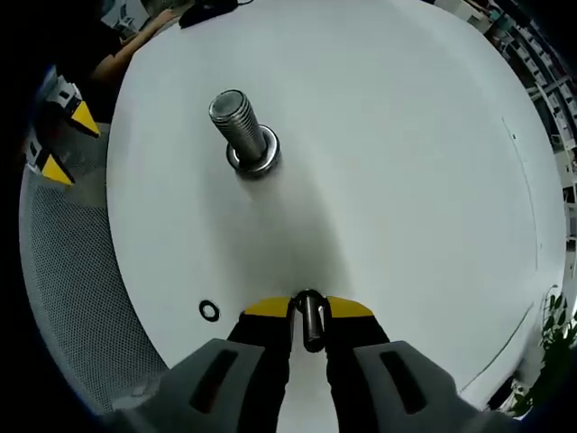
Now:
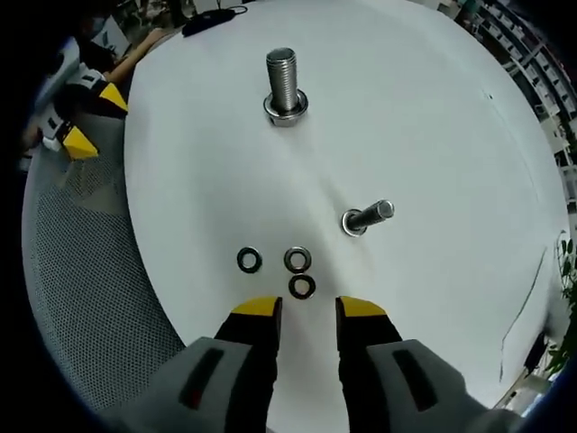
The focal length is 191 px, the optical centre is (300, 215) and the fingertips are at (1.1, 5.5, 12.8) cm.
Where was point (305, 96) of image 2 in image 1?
[278, 142]
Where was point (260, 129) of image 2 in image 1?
[226, 175]
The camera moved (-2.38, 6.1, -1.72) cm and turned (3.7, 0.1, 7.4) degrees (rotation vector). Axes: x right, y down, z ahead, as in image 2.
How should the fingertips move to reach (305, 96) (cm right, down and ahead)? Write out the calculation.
Match in image 1: (278, 142)
Lens distortion: too large to triangulate
Depth by eye ≈ 13.8 cm
Right of the camera ≈ 0.4 cm
Down from the camera ≈ -9.9 cm
From the fingertips = (right, down, depth) - fingertips = (0.4, -9.9, 13.8) - (1.1, 5.5, 12.8) = (-0.7, -15.4, 1.0) cm
Would the fingertips close on that exact spot? no
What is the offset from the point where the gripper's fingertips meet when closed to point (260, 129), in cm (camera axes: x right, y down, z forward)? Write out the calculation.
Match in image 1: (226, 175)
Lens distortion: too large to triangulate
Depth by eye ≈ 15.2 cm
Right of the camera ≈ -3.5 cm
Down from the camera ≈ -7.5 cm
From the fingertips = (right, down, depth) - fingertips = (-3.5, -7.5, 15.2) - (1.1, 5.5, 12.8) = (-4.6, -13.0, 2.4) cm
Would the fingertips close on that exact spot? no
